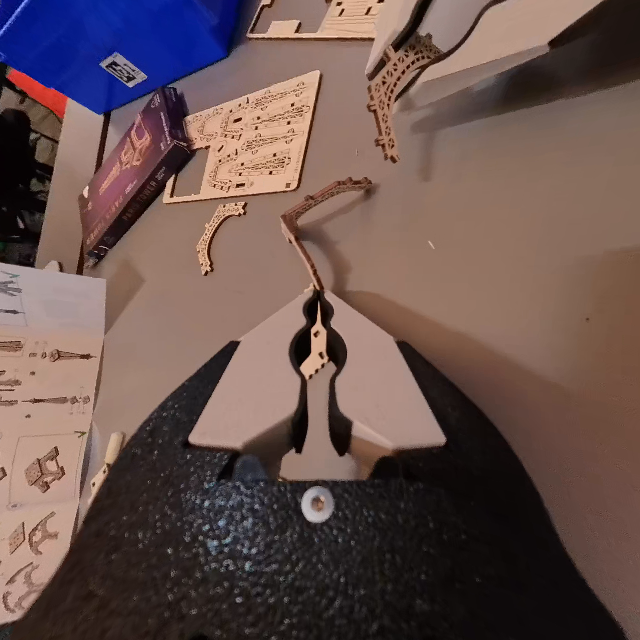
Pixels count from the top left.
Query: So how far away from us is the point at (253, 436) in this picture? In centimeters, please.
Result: Seen from the camera, the point at (253, 436) lies at a depth of 6.5 cm.
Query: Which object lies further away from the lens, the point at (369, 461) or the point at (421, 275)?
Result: Seen from the camera, of the point at (369, 461) and the point at (421, 275) the further one is the point at (421, 275).
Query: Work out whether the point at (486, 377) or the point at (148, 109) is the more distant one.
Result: Between the point at (486, 377) and the point at (148, 109), the object deeper in the scene is the point at (148, 109).
